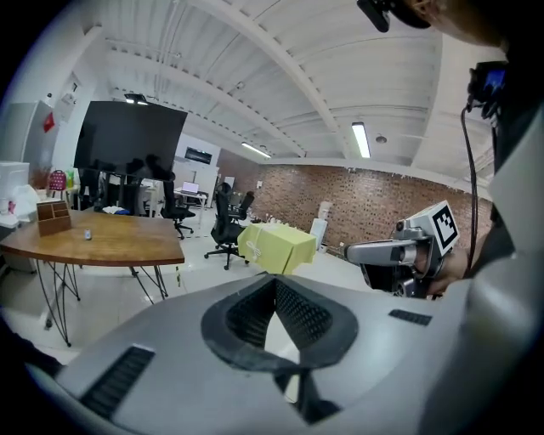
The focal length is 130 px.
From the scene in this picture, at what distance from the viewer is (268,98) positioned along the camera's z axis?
76.48 inches

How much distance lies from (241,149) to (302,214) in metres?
3.341

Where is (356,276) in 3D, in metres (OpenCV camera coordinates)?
(1.756, 1.349, 2.241)

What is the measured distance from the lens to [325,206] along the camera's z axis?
332.2 centimetres

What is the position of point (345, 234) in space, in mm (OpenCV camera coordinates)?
(1924, 577, 3097)

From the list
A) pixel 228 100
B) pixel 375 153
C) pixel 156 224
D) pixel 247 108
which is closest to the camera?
pixel 156 224

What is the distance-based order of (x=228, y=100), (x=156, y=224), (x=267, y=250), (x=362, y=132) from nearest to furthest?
(x=156, y=224)
(x=267, y=250)
(x=362, y=132)
(x=228, y=100)

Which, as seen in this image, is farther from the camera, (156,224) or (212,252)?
(212,252)

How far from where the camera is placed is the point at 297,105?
2000 mm

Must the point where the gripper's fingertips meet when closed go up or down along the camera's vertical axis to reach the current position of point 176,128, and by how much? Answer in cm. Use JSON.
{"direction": "up", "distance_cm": 84.4}

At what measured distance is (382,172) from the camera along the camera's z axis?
2.549 m

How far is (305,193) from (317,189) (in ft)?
1.366

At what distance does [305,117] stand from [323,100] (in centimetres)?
70.0

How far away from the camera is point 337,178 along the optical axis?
3359 millimetres

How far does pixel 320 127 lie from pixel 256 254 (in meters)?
2.952

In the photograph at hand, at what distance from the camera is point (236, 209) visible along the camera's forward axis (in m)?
3.509

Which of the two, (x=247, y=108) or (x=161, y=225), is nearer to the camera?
(x=161, y=225)

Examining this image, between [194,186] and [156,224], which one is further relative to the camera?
[194,186]

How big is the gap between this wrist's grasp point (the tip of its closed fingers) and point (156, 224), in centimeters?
100.8

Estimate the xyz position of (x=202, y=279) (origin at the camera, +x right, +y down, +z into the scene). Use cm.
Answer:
(-81.2, 79.1, 128.6)

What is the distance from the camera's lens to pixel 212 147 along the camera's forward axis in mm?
5470

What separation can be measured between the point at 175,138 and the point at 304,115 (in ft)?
7.975

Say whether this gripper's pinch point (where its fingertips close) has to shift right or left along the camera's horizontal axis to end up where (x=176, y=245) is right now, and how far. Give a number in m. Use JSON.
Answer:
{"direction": "left", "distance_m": 0.512}

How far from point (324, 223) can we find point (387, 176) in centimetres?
204.0

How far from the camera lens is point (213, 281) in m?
1.322

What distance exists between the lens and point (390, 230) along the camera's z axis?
2.361 m

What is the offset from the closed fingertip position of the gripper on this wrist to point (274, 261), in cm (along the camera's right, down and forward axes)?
(0.8, 43.3, 111.1)
